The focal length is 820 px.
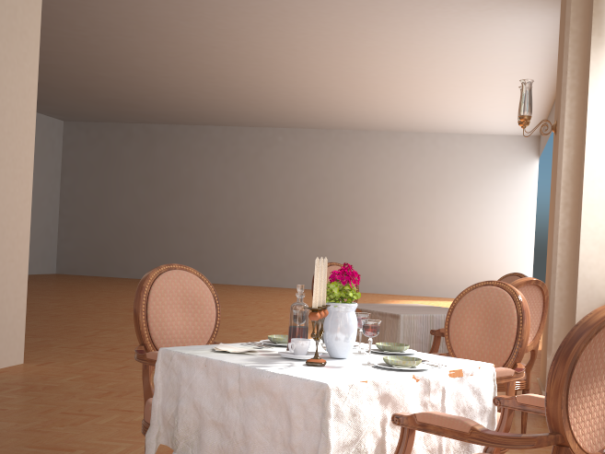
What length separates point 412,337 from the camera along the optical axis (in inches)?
180

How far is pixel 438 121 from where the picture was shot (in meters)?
18.1

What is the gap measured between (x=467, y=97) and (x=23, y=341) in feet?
34.8

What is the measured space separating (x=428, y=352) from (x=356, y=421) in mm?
2575

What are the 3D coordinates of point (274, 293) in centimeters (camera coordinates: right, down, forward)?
(-60, 145, 1792)

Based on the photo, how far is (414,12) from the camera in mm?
10106

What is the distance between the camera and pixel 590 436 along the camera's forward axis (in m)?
1.95

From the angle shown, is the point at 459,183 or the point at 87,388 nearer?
the point at 87,388

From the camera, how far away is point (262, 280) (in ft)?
67.8

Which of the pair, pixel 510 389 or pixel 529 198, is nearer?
pixel 510 389

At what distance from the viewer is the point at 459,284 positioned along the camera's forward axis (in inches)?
769

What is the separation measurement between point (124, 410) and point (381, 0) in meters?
6.43

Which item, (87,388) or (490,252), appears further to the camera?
(490,252)

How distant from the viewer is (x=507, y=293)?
126 inches

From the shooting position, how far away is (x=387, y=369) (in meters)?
2.38

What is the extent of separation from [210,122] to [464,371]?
61.0 ft

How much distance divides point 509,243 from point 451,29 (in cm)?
953

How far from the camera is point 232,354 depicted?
8.44 feet

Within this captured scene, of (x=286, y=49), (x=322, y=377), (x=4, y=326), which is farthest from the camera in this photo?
(x=286, y=49)

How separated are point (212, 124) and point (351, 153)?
11.9ft

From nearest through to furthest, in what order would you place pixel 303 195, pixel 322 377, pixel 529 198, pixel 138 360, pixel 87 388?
pixel 322 377, pixel 138 360, pixel 87 388, pixel 529 198, pixel 303 195

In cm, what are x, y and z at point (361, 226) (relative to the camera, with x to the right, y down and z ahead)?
(146, -2, 2012)

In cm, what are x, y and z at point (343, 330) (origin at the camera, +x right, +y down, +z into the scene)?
(13, 32, 253)
